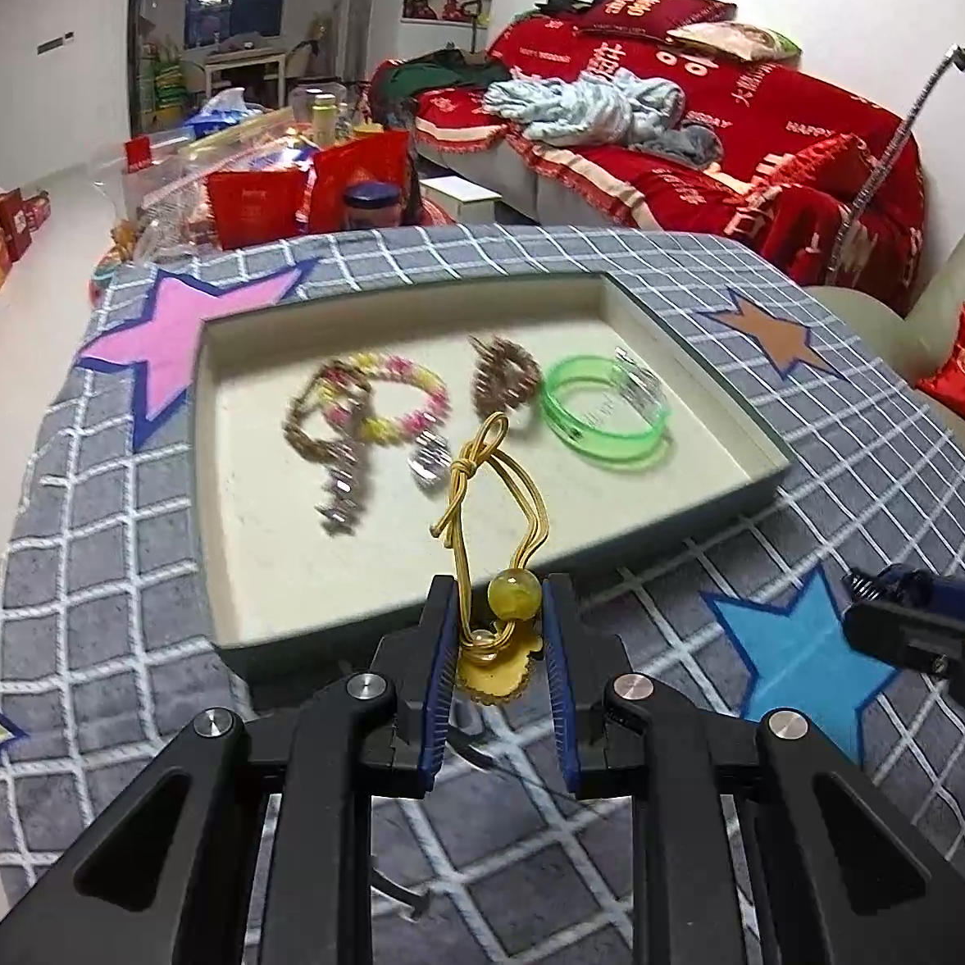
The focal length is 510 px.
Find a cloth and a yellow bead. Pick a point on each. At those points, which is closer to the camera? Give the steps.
Cloth: at (617, 108), depth ≈ 129.6 cm
Yellow bead: at (512, 593), depth ≈ 12.0 cm
Compare the depths: 12.0 < 129.6
Closer: yellow bead
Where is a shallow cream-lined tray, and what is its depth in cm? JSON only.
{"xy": [298, 593], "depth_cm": 19.2}
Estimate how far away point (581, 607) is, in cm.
21.0
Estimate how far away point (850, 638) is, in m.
0.130
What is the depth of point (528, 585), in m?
0.121
